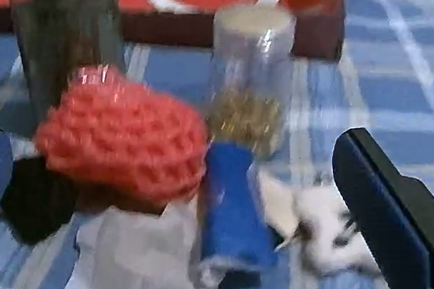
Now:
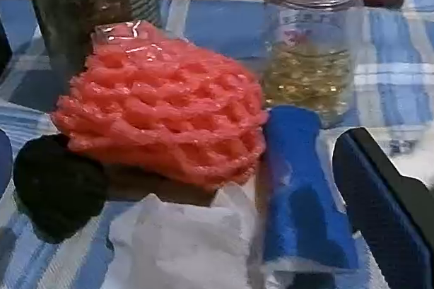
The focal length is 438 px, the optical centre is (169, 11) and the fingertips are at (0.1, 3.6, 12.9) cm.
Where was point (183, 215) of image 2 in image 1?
[137, 224]
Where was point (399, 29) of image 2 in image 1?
[334, 79]
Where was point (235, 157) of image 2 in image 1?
[181, 179]
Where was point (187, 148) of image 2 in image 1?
[143, 171]
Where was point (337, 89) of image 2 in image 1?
[270, 129]
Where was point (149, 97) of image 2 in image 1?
[114, 128]
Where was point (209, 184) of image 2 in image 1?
[159, 200]
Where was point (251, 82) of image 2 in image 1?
[196, 120]
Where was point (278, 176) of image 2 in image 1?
[214, 195]
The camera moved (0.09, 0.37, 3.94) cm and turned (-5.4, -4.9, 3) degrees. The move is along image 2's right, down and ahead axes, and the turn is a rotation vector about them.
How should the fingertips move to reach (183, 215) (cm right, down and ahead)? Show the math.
Match in image 1: (137, 224)
Lens distortion: too large to triangulate
Depth by eye ≈ 13.4 cm
Right of the camera ≈ 0.5 cm
Down from the camera ≈ 6.8 cm
Offset = (right, down, depth) - fingertips = (0.5, 6.8, 13.4) - (0.1, 3.6, 12.9) = (0.4, 3.2, 0.5) cm
Between the fingers? no
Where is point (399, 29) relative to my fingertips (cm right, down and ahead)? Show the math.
Match in image 1: (334, 79)
Lens distortion: too large to triangulate
Depth by eye ≈ 24.1 cm
Right of the camera ≈ 14.1 cm
Down from the camera ≈ 1.1 cm
Offset = (right, down, depth) - fingertips = (14.1, 1.1, 24.1) - (0.1, 3.6, 12.9) = (14.0, -2.5, 11.2) cm
Between the fingers? no
